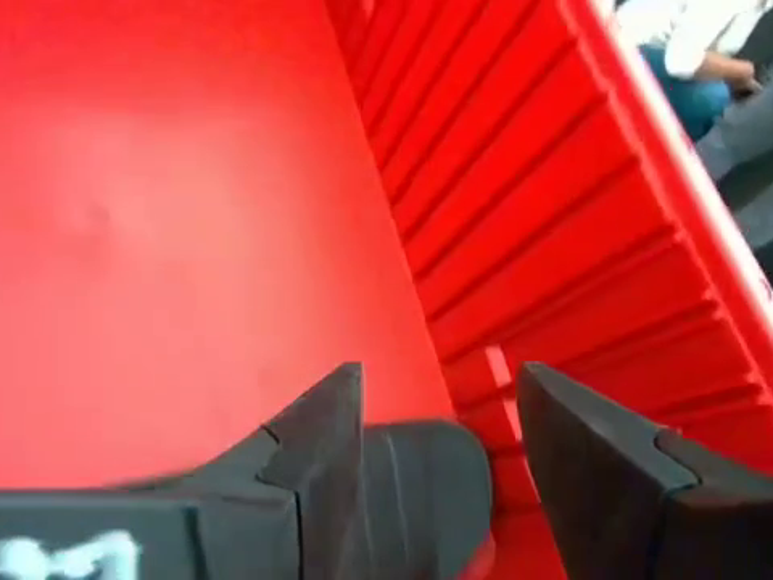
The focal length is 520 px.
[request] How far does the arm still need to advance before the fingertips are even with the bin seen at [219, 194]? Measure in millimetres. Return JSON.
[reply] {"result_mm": 248}
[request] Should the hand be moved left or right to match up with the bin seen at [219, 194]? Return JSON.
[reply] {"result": "left"}
